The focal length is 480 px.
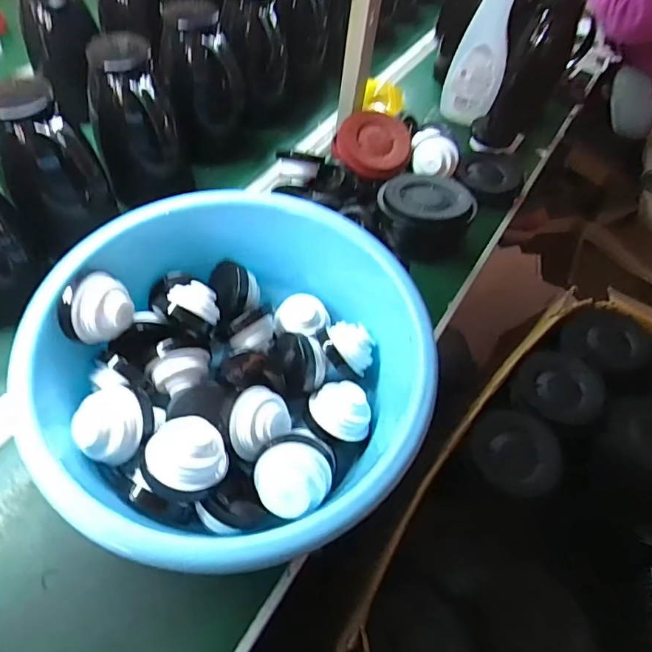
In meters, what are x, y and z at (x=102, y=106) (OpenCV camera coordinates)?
(-0.291, -0.285, 0.597)

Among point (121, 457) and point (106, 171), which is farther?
point (106, 171)

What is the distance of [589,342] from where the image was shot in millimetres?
752

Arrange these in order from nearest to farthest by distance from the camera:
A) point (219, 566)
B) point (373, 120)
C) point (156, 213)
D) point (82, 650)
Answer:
point (219, 566) < point (82, 650) < point (156, 213) < point (373, 120)

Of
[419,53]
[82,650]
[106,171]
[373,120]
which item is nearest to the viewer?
[82,650]

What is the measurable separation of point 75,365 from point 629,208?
58.88 inches

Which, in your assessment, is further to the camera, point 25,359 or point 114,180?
point 114,180

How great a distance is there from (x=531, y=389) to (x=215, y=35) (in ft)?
2.19

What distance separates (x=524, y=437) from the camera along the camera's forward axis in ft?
2.07

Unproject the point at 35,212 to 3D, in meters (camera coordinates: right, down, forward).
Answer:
(-0.379, -0.148, 0.600)

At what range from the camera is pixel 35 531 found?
0.47 m

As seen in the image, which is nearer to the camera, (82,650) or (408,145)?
(82,650)

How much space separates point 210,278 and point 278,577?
350 mm

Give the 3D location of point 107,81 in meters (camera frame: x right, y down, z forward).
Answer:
(-0.276, -0.309, 0.580)

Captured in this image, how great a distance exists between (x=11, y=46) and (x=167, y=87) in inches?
18.94

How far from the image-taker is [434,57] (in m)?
1.00

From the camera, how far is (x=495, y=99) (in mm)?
870

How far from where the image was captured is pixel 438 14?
106.9 centimetres

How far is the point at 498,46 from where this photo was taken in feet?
2.58

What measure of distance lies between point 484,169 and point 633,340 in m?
0.35

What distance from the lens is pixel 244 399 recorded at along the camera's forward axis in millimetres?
475

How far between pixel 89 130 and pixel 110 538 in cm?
52.9

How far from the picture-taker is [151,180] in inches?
26.44
